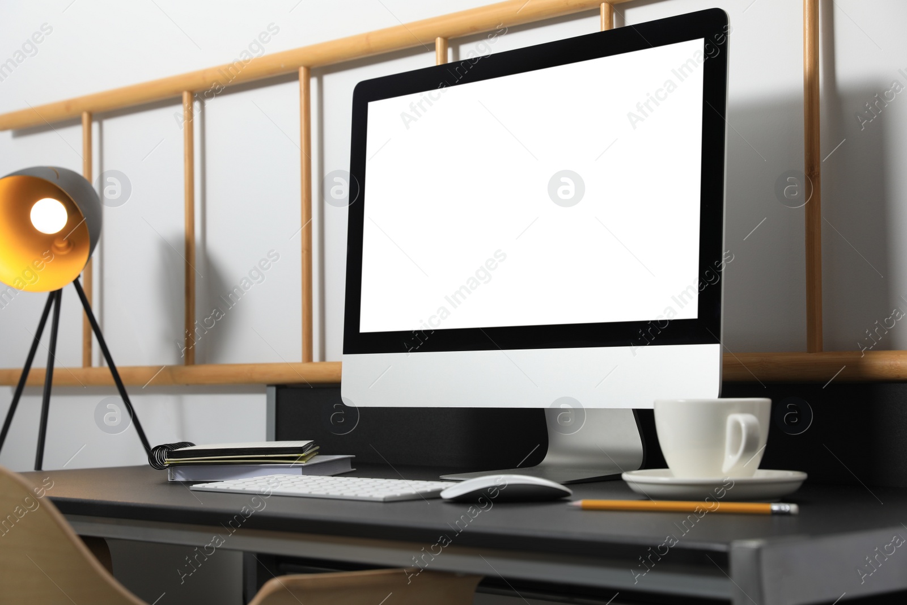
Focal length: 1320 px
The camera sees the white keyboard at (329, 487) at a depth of 1.18 m.
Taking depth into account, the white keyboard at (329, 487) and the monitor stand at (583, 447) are 0.29 m apart.
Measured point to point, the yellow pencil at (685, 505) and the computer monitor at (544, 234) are 0.39 m apart.
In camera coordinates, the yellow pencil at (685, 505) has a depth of 1.02 m.
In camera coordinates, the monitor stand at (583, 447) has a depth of 1.33 m.
